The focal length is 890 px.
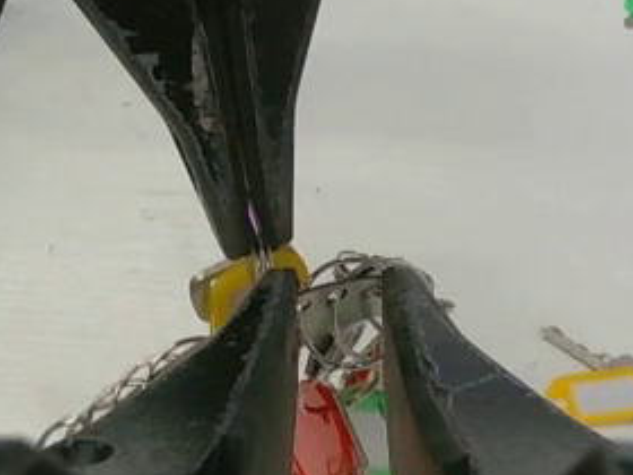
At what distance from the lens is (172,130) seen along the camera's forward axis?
136 mm

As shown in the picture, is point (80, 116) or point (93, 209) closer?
point (93, 209)

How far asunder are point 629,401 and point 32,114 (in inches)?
12.05

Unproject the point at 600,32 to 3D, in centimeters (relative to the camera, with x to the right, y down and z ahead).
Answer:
(16.7, -12.0, 50.6)

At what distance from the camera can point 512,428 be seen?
8.2cm

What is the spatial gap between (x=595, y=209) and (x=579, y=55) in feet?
0.37

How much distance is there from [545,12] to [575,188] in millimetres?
137

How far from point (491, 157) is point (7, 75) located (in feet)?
0.82

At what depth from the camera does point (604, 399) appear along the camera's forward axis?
1.186ft

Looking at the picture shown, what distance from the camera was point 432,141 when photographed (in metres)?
0.44

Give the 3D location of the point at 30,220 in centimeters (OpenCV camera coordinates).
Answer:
(-12.7, -0.8, 39.8)

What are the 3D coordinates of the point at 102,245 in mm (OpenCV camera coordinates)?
(-94, 3, 393)

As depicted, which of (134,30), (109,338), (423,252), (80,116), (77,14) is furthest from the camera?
(77,14)

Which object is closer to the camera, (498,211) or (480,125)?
(498,211)

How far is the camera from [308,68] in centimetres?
46.8

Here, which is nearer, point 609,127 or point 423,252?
point 423,252

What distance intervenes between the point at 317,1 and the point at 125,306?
273 millimetres

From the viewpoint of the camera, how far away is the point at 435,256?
0.40 metres

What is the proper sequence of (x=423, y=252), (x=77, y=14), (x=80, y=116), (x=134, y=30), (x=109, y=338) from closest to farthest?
(x=134, y=30), (x=109, y=338), (x=423, y=252), (x=80, y=116), (x=77, y=14)

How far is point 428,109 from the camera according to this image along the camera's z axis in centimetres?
45.8

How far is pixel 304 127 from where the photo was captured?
444 mm

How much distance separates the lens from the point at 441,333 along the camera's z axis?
4.36 inches

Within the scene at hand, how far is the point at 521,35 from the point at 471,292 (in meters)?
0.18
